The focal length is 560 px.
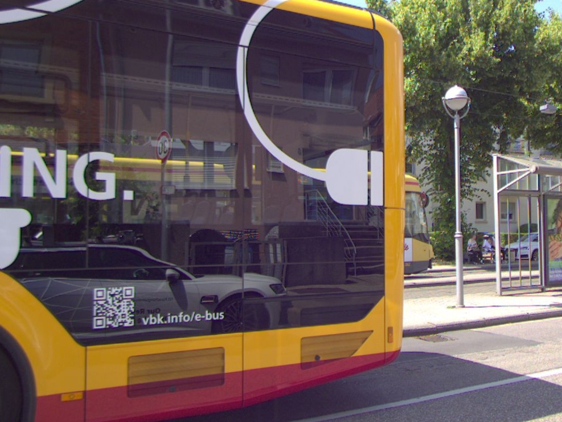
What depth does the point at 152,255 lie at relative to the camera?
3.72 meters

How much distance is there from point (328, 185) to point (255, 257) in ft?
2.59

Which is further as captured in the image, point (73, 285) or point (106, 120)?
point (106, 120)

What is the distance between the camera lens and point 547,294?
10.3 metres

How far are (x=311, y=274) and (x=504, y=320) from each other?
5.40m

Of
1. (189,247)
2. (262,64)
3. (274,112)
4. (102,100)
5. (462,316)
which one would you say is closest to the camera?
(189,247)

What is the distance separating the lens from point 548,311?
30.5 feet

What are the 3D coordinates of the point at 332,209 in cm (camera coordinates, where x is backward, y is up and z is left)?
(-441, 2, -41)

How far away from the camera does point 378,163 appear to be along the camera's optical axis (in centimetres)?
449

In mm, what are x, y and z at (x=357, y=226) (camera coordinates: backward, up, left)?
(-4415, -120, -615)

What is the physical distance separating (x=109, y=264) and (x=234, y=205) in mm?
899

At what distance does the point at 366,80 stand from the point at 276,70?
0.72m

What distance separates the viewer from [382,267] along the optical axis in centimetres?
448

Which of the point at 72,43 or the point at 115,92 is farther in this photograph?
the point at 115,92

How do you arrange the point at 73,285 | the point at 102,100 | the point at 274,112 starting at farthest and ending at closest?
the point at 274,112, the point at 102,100, the point at 73,285

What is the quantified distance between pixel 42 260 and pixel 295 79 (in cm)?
214

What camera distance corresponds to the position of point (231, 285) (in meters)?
3.90

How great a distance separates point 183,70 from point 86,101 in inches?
28.7

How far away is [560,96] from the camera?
95.2ft

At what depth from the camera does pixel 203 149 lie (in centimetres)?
650

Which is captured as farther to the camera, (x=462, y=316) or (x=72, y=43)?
(x=462, y=316)

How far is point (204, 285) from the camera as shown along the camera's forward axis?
153 inches

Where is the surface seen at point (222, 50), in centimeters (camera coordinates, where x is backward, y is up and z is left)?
(-395, 107, 39)
